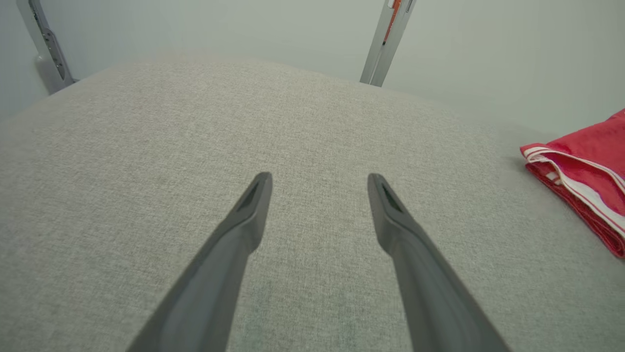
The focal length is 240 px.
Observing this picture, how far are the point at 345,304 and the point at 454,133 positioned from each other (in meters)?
0.287

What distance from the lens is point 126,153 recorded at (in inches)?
7.92

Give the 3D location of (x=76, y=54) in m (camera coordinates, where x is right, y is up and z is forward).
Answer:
(-0.789, 0.378, 0.750)

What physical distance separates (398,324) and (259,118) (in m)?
0.229

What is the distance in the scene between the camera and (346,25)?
661 millimetres

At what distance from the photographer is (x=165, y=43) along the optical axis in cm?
71.7

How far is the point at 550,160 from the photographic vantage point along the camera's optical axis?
26.2 cm

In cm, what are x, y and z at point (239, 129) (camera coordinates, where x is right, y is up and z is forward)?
(-7.6, 4.0, 24.7)

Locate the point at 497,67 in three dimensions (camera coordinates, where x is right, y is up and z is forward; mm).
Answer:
(558, 302, 699)

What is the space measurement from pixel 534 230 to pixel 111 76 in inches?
20.53

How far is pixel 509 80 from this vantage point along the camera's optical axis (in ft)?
2.363

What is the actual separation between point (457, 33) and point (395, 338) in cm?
78.4

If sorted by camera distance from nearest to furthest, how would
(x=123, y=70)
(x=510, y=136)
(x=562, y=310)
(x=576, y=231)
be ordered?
(x=562, y=310) → (x=576, y=231) → (x=123, y=70) → (x=510, y=136)

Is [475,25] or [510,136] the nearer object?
[510,136]

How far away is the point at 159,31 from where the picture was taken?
700 mm

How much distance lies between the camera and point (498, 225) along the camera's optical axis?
0.215 meters

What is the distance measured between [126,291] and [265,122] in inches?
7.38

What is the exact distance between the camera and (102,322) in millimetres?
123

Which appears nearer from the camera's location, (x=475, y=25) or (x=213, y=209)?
(x=213, y=209)

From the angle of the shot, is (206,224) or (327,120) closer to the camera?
(206,224)

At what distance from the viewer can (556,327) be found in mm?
162

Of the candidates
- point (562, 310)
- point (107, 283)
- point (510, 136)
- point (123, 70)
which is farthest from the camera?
point (510, 136)

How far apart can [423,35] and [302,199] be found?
692 millimetres
